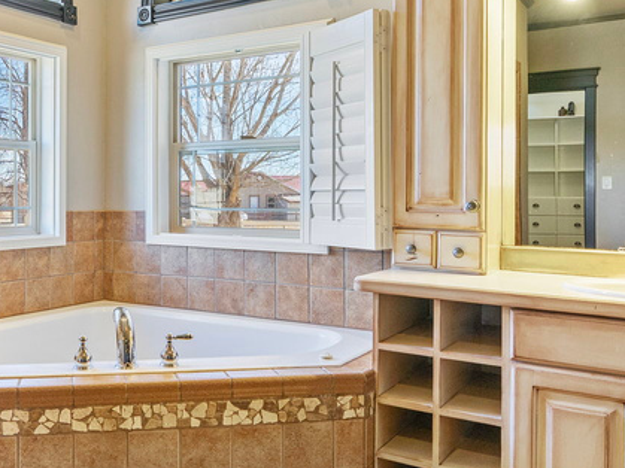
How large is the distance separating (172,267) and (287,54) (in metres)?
1.12

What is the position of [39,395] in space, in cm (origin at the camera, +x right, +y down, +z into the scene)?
(-79, 47, 196)

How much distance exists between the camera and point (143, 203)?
11.0 ft

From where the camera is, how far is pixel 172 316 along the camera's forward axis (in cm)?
316

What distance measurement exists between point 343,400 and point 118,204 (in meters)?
1.67

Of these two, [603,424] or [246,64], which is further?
[246,64]

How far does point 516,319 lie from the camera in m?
2.20

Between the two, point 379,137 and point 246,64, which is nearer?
point 379,137

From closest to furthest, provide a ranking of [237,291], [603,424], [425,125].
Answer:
[603,424]
[425,125]
[237,291]

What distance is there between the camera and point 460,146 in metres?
2.63

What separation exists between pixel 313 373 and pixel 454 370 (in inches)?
18.7

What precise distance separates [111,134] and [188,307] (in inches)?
38.3

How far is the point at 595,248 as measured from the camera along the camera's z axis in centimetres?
265

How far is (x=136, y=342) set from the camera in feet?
10.5

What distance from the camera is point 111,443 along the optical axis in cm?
205

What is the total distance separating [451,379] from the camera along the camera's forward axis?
244 cm

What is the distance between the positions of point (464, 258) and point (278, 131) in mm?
1046

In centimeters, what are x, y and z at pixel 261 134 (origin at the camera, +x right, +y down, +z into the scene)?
(-24, -46, 325)

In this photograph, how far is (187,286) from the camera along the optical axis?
327 centimetres

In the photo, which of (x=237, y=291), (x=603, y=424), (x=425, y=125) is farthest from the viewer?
(x=237, y=291)

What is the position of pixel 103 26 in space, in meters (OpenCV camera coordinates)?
(-1.06, -1.07, 3.42)

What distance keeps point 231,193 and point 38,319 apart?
1.07m

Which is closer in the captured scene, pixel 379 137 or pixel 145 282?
pixel 379 137
